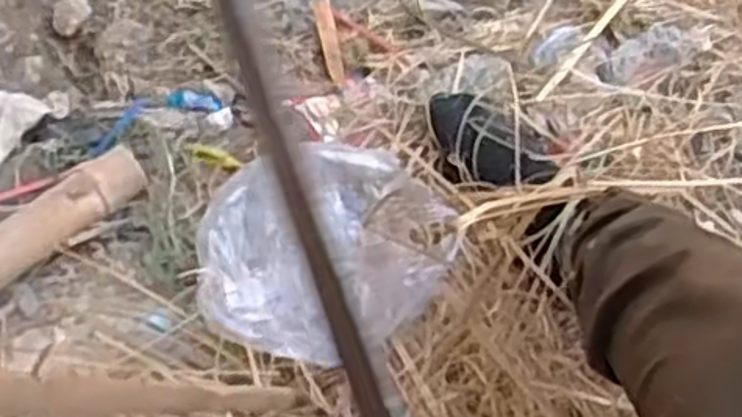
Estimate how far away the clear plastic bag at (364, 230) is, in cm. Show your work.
Opposite edges: (196, 251), (456, 251)
Physical span: about 22.1 cm
Span in the image = 456 - 196 = 260 px
Focal length: about 970 px
Distance from the camera = focal length * physical span / span in the image = 970 * 22.1 / 260 = 82.5 cm
